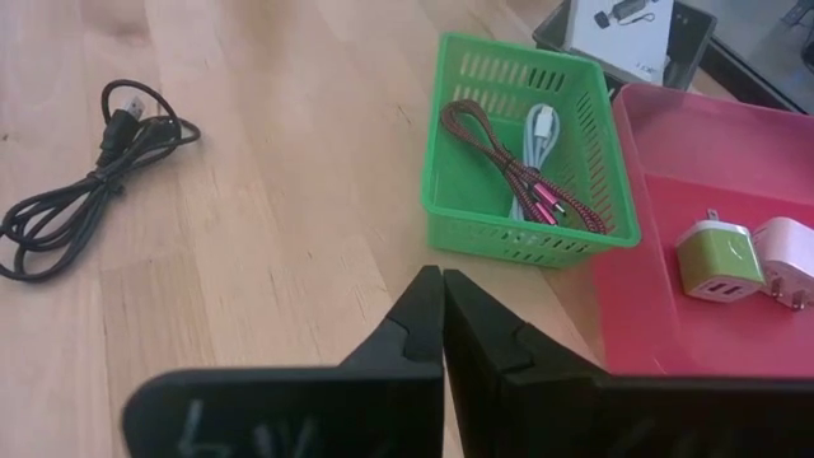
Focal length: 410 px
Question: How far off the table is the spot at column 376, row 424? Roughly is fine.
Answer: approximately 0.16 meters

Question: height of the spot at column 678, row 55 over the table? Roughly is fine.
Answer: approximately 0.03 meters

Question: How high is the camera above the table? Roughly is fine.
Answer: approximately 0.21 meters

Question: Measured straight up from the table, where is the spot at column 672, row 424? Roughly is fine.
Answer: approximately 0.17 meters

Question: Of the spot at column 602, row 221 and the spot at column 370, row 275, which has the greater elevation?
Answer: the spot at column 602, row 221

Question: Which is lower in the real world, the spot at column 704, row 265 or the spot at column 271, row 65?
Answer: the spot at column 271, row 65

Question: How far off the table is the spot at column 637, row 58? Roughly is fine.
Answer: approximately 0.04 meters

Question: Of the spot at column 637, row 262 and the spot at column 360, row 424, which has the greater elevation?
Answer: the spot at column 360, row 424

